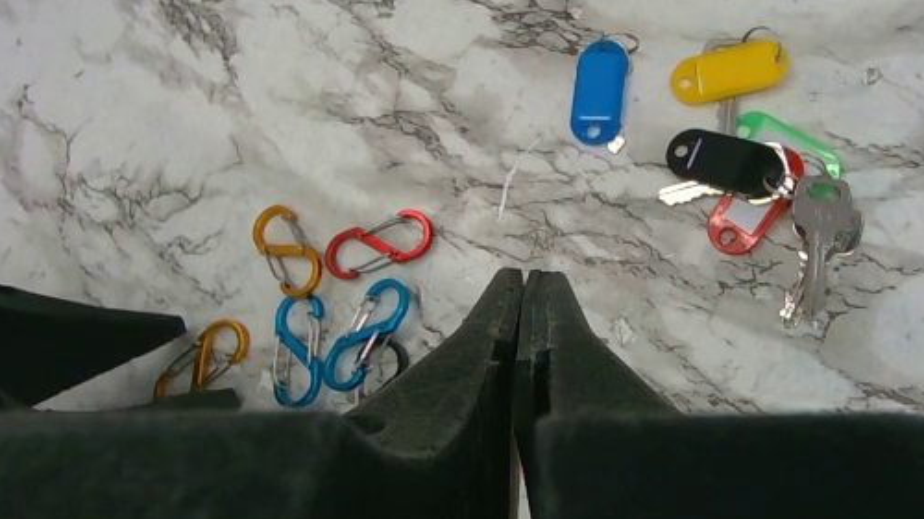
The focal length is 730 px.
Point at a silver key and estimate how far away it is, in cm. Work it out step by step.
Pixel: (826, 218)
Edge pixels: (816, 314), (831, 180)
Size in pixels = √((831 − 816)² + (314 − 180)²) = 135 px
Real size ≈ 5.2 cm
Depth = focal length × real size ÷ size in pixels = 730 × 5.2 ÷ 135 = 28.1 cm
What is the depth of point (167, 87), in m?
0.380
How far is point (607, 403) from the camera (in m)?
0.080
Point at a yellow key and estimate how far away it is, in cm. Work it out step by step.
Pixel: (753, 65)
Edge pixels: (672, 89), (788, 55)
Size in pixels = √((788 − 672)² + (89 − 55)²) = 121 px
Real size ≈ 4.9 cm
Depth = focal length × real size ÷ size in pixels = 730 × 4.9 ÷ 121 = 29.6 cm
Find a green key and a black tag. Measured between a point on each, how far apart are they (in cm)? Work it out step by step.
Green key: pixel (756, 126), depth ≈ 29.8 cm
Black tag: pixel (740, 167), depth ≈ 28.7 cm
Gap across the image ≈ 2.0 cm
Depth gap = 29.8 − 28.7 = 1.1 cm
Distance = √(gap across the image² + depth gap²) = √(2.0² + 1.1²) = 2.3 cm
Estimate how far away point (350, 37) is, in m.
0.362
